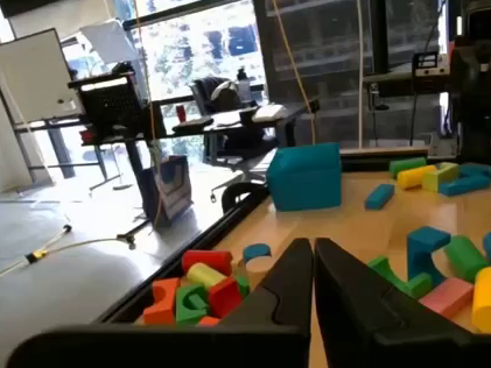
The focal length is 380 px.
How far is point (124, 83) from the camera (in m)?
2.327
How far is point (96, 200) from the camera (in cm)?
395.5
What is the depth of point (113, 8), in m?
3.869
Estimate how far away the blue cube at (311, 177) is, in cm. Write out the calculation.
Actual size ≈ 11.7 cm
Opposite edges: (267, 182), (340, 174)
Apparent size = √((340 − 267)² + (182 − 174)²) = 73 px
Depth = focal length × actual size ÷ apparent size = 380 × 11.7 ÷ 73 = 60.9 cm
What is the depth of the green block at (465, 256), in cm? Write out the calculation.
Actual size ≈ 3.2 cm
Opposite edges: (452, 268), (476, 248)
Apparent size = √((476 − 452)² + (268 − 248)²) = 31 px
Depth = focal length × actual size ÷ apparent size = 380 × 3.2 ÷ 31 = 39.2 cm
